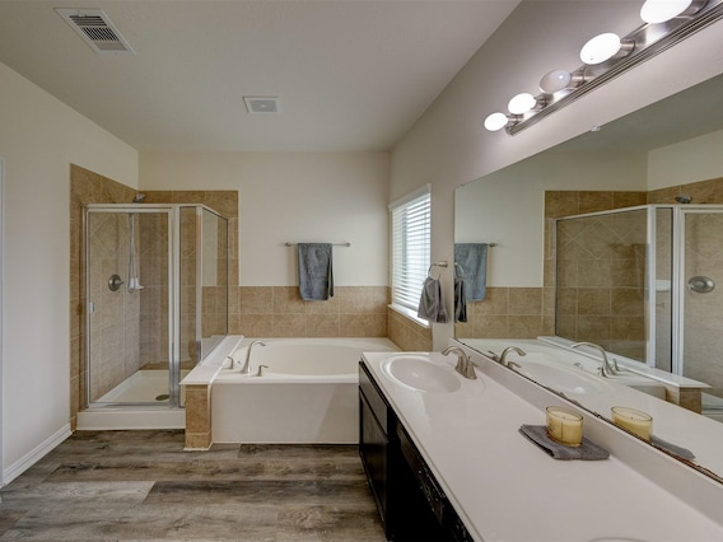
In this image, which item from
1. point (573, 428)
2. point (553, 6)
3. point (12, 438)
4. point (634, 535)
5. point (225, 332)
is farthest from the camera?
point (225, 332)

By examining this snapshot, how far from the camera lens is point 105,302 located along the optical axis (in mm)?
2833

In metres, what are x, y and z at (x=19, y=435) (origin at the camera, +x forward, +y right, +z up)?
(2.17, -2.14, -1.04)

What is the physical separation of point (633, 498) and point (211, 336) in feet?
9.69

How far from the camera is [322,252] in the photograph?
3463 mm

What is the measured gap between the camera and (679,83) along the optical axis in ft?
2.72

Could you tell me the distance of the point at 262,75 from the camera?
6.86 ft

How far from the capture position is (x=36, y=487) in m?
2.02

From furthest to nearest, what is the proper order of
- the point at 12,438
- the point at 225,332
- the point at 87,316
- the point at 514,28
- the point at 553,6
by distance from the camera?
1. the point at 225,332
2. the point at 87,316
3. the point at 12,438
4. the point at 514,28
5. the point at 553,6

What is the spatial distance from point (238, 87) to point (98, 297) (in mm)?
2033

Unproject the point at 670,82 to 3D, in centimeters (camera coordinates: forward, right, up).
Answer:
(85, 84, 51)

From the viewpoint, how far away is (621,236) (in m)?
1.00

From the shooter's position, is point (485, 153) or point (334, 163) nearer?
point (485, 153)

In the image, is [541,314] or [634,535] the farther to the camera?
[541,314]

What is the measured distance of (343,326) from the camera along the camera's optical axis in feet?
11.6

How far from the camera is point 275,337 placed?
3507mm

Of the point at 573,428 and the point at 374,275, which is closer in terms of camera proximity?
the point at 573,428

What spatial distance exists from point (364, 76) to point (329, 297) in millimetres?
2088

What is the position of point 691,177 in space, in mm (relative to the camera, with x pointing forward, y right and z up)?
(804, 847, 240)

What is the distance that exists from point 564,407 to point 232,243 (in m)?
3.24

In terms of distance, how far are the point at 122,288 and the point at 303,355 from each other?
169 cm

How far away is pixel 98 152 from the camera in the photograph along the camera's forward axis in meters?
2.90

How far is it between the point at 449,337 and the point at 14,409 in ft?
9.01
